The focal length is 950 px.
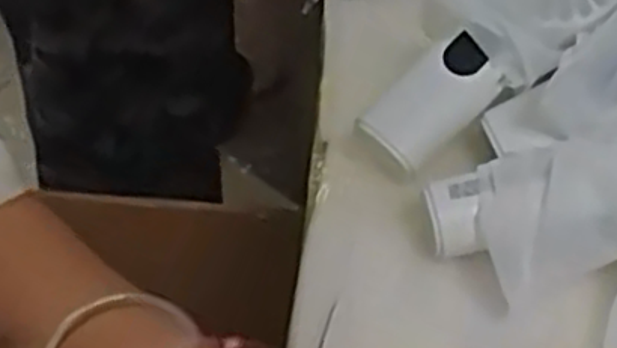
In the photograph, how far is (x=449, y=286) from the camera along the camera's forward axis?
14.50 inches

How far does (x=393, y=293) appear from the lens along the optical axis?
37.2cm

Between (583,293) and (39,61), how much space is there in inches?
24.57

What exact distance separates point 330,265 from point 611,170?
0.117 meters

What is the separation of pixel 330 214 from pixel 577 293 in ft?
0.352

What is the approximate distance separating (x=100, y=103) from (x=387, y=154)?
0.548 metres

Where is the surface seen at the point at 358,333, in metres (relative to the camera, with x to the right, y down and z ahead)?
(0.020, 0.062, 0.366)

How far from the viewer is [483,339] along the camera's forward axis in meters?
0.355

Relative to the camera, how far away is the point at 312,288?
37.8 cm

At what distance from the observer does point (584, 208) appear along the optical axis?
35.0 cm

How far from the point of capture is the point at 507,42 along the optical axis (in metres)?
0.377

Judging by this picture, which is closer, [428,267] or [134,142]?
[428,267]

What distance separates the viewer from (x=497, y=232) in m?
0.350

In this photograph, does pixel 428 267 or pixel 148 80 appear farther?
pixel 148 80

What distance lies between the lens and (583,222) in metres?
0.351

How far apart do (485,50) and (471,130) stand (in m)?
0.043

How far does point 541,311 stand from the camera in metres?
0.354

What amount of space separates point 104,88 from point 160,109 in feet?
0.176

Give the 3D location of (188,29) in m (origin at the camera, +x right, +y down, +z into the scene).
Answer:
(-0.105, -0.129, 0.870)

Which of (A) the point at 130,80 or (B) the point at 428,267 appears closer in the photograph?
(B) the point at 428,267

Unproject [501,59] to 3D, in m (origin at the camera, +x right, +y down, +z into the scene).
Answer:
(0.079, -0.047, 0.383)
